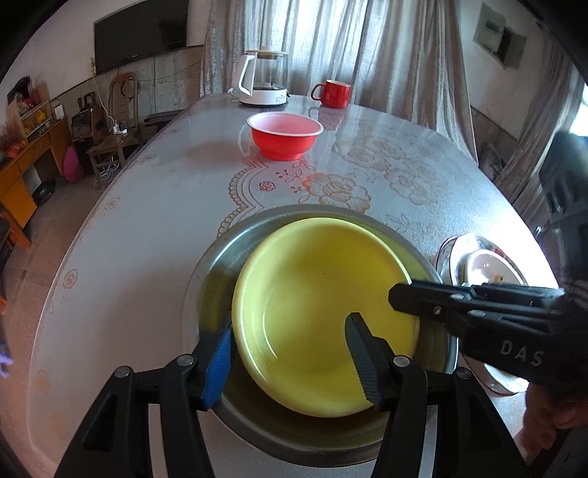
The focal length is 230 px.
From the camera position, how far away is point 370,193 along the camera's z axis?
0.290 m

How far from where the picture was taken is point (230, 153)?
1.030 feet

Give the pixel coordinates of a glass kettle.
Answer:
[263,79]

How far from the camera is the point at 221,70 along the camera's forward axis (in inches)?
48.46

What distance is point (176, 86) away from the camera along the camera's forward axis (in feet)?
4.272

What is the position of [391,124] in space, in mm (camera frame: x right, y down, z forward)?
(316, -419, 578)

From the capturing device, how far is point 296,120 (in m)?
0.326

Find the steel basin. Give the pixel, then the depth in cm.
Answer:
(217, 264), 13.0 cm

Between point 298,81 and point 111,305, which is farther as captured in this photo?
point 298,81

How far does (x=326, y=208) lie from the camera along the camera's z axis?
170mm

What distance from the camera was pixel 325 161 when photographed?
0.331 m

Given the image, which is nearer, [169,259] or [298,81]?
[169,259]

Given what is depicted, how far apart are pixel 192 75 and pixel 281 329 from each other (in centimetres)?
204.2

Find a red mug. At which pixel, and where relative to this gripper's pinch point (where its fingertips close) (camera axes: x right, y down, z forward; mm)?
(333, 94), offset (123, -519, 410)

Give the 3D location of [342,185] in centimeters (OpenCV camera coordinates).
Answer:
(6.8, -9.7, 29.3)

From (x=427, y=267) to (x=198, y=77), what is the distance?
202.6 centimetres

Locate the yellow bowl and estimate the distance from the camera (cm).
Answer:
[323, 316], 13.3 cm

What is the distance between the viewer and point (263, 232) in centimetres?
15.0

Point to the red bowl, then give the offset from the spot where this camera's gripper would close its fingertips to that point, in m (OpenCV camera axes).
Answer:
(284, 136), offset (-0.009, -0.190, 0.131)

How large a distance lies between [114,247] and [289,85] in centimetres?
176.4

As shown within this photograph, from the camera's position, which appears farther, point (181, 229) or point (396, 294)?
point (181, 229)

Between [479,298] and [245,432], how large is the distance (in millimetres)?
147
